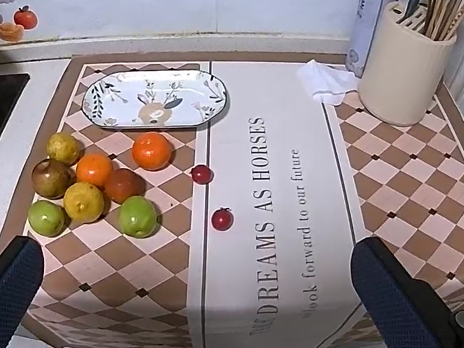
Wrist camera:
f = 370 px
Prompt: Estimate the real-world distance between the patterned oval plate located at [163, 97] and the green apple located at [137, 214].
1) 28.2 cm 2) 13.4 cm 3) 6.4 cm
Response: 1)

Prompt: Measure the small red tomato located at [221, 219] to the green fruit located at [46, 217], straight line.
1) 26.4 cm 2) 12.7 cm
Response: 1)

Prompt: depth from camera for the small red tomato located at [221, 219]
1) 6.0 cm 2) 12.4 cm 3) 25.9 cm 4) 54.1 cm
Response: 4)

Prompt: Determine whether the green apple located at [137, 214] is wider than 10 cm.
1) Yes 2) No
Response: 2)

